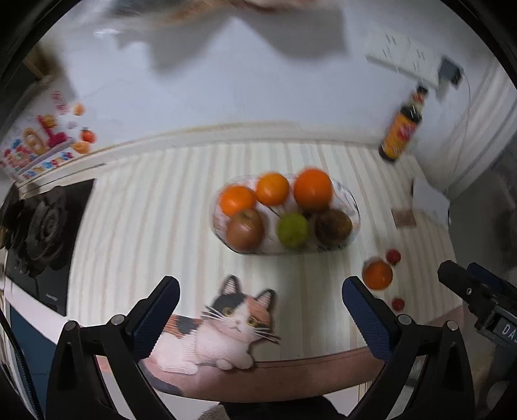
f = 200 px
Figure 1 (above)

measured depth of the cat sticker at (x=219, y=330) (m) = 0.29
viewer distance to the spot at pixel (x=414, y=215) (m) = 0.38
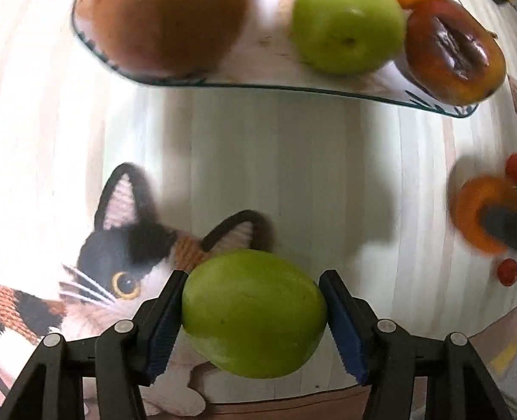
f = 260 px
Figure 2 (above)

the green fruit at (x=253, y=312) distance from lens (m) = 0.08
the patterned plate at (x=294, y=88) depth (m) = 0.12
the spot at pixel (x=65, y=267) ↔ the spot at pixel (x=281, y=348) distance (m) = 0.13
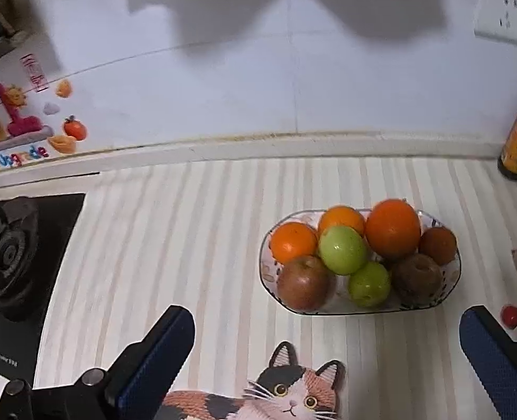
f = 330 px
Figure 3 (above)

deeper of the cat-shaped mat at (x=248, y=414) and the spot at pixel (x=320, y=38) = spot at pixel (x=320, y=38)
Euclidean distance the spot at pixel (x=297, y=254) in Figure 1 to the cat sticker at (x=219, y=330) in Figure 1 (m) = 0.19
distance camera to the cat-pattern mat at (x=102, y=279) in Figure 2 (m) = 0.12
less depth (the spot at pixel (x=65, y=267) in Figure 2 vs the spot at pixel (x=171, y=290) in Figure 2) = spot at pixel (x=171, y=290) in Figure 2
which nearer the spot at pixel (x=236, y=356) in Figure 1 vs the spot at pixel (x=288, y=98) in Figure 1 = spot at pixel (x=236, y=356) in Figure 1
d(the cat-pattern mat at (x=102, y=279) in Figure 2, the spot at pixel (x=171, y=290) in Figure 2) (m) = 0.06
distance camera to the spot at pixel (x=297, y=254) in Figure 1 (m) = 0.35
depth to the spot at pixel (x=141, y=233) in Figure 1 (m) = 0.36
